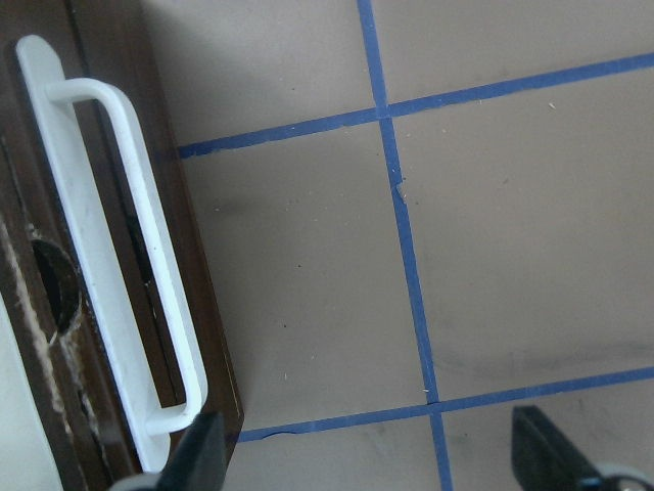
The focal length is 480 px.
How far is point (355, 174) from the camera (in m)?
0.363
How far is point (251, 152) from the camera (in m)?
0.362
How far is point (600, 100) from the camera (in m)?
0.347
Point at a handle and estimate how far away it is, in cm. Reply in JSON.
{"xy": [53, 94], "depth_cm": 19.7}
